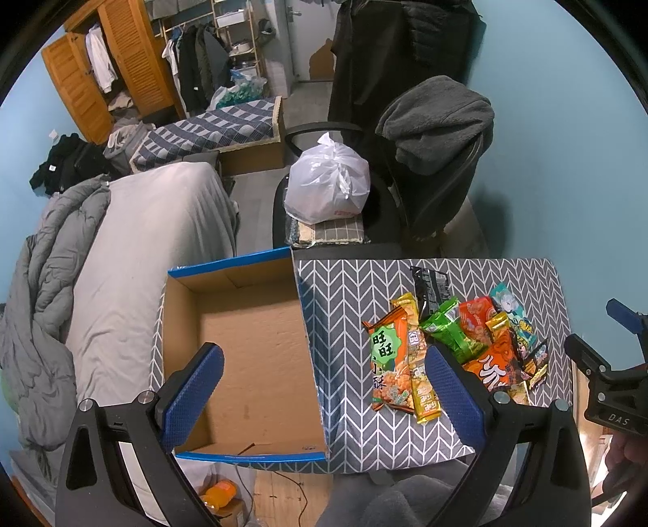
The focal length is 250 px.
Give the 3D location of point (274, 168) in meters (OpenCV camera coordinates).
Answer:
(-0.334, -0.733, 1.601)

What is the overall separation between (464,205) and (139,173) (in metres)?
1.71

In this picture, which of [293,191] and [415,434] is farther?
[293,191]

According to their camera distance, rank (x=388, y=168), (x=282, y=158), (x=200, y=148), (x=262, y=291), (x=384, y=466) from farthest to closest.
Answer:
(x=282, y=158) → (x=200, y=148) → (x=388, y=168) → (x=262, y=291) → (x=384, y=466)

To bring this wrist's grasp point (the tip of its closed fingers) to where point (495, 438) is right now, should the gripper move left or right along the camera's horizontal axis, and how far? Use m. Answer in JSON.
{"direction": "right", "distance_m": 0.052}

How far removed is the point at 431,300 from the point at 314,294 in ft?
0.69

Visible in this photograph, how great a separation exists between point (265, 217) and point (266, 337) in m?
1.12

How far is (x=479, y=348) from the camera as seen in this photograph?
35.3 centimetres

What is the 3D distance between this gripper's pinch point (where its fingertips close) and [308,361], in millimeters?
300

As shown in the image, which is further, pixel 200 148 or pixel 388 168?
pixel 200 148

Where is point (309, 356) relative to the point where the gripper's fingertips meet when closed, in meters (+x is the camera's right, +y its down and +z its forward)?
(-0.021, 0.108, 0.279)

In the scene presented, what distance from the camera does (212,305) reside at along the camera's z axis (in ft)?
1.48

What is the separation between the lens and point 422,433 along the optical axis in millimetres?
338

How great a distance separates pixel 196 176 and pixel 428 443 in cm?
129.3

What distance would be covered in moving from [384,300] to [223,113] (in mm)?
1745

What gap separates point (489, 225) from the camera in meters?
0.77

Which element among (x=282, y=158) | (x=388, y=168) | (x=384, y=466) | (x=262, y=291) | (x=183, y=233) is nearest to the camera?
(x=384, y=466)

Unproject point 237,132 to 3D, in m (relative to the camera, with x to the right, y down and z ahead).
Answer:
(-0.513, -0.851, 1.270)

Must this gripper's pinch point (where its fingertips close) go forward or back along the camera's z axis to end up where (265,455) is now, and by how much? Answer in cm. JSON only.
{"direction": "forward", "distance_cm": 13.0}

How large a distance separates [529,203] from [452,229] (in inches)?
21.14

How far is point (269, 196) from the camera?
150.0cm

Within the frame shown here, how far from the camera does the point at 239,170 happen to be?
5.123 feet

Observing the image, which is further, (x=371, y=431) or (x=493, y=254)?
(x=493, y=254)

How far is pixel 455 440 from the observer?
323 mm

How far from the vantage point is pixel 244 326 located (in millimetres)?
436

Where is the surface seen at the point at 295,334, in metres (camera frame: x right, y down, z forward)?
(-0.047, 0.108, 0.426)

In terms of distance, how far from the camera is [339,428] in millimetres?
354
